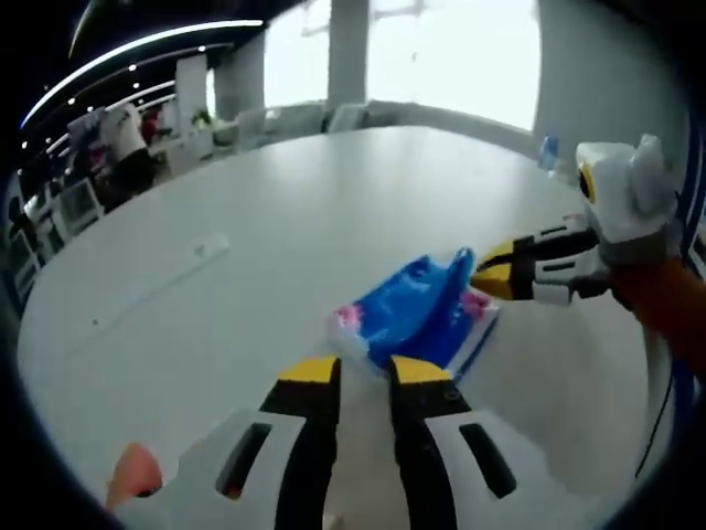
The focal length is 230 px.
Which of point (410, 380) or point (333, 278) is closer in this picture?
point (410, 380)

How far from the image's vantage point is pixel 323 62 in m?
2.196

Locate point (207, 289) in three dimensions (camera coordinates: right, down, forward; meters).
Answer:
(-0.167, 0.033, 0.211)

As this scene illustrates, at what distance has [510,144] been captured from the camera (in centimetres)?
149.8

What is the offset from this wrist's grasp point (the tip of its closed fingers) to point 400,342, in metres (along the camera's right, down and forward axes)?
(0.025, -0.002, 0.004)

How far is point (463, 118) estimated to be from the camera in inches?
65.67

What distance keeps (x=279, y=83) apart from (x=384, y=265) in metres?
4.078

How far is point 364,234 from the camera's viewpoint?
300mm

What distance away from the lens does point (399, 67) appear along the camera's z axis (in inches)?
68.99

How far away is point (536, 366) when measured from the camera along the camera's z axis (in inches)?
5.90

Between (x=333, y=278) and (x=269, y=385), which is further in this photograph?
(x=333, y=278)

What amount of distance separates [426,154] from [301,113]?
5.876ft

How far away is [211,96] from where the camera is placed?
3.500 m

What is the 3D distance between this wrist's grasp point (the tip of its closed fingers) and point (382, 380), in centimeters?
4.9

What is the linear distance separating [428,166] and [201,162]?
2.747 meters

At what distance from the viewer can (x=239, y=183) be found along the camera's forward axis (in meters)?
0.457

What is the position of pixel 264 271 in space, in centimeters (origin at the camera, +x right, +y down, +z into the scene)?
(-10.7, 1.3, 23.9)

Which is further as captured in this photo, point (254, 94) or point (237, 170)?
point (254, 94)

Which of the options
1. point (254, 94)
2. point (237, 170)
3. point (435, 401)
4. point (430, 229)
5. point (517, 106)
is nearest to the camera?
point (435, 401)

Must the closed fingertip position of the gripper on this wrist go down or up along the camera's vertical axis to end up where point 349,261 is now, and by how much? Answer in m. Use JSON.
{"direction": "up", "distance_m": 0.048}

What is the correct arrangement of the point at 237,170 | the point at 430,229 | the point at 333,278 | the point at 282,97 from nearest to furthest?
the point at 333,278, the point at 430,229, the point at 237,170, the point at 282,97

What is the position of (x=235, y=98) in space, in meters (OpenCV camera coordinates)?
(-2.847, -3.575, 3.746)

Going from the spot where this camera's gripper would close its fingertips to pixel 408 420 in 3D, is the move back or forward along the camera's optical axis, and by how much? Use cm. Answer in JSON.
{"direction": "back", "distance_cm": 6.0}

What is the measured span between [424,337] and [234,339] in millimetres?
153

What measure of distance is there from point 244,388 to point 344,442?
3.22 inches

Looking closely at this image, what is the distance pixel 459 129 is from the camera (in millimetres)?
1751

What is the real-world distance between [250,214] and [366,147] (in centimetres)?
54.1
